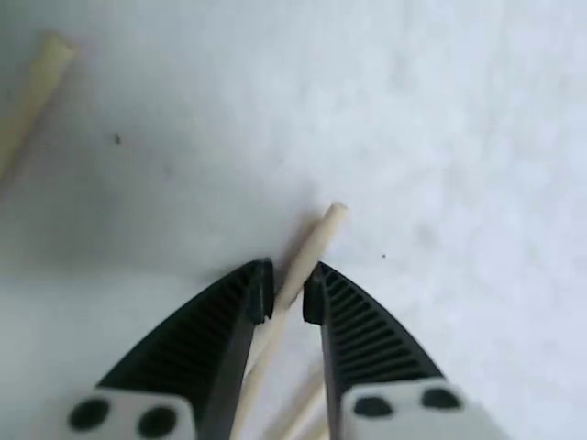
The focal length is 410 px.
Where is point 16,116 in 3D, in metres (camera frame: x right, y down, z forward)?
(-0.069, -0.025, 0.099)

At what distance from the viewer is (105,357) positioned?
142mm

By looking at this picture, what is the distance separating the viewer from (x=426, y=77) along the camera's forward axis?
10.8 centimetres

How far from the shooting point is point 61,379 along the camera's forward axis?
14.6 cm

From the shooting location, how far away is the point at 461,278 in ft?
0.46

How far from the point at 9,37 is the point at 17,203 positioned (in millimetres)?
44

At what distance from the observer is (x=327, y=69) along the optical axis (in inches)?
4.11

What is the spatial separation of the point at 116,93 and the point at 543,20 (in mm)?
107

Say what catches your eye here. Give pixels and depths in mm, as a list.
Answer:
- chopstick (323, 229): 123 mm

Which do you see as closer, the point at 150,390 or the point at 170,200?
the point at 150,390

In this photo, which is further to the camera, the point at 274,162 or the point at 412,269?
the point at 412,269

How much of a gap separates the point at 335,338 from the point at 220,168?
5.4cm

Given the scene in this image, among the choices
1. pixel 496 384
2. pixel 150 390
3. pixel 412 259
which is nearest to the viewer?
pixel 150 390

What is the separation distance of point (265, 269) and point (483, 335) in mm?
86

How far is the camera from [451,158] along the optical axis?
11.9cm

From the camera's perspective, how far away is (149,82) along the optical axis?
0.331 ft

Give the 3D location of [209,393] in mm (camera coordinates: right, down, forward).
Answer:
(-18, 34, 81)

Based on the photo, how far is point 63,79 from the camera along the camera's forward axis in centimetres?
9.9
